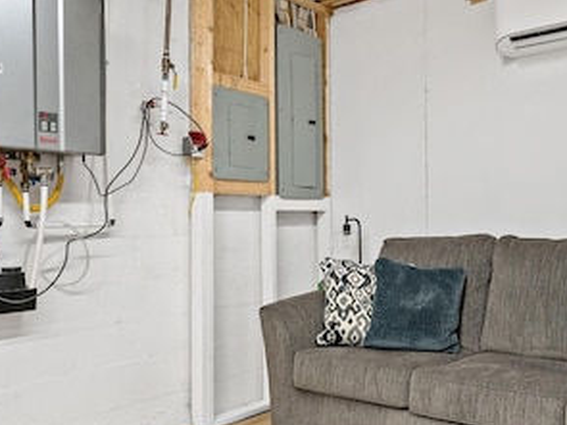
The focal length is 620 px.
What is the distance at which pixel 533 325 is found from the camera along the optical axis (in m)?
2.58

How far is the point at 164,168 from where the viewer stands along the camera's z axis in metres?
3.29

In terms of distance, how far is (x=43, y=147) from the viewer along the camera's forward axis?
8.39ft

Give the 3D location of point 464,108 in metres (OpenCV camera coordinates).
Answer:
(1.02, -0.58, 3.42)

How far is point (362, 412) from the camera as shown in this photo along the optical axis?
2.51m

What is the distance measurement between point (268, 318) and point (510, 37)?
1808 mm

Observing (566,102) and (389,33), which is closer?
(566,102)

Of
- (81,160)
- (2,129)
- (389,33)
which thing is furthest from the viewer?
(389,33)

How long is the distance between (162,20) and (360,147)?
1371 millimetres

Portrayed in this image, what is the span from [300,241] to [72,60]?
72.3 inches

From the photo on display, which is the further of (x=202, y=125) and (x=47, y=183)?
(x=202, y=125)

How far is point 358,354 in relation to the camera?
8.59ft

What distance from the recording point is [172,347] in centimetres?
330

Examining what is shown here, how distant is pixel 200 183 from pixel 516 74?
5.77 feet

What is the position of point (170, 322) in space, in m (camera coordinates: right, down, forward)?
(-0.58, 0.57, 3.30)

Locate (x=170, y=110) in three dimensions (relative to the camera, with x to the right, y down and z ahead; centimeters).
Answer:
(-57, -52, 331)

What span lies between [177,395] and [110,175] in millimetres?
1180

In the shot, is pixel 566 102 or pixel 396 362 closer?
pixel 396 362

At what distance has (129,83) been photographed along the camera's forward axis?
319cm

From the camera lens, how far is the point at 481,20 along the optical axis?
11.0 feet

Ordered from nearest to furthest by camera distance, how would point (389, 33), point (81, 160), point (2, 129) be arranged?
1. point (2, 129)
2. point (81, 160)
3. point (389, 33)

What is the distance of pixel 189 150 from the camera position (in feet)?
10.8

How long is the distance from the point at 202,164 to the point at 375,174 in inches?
43.7
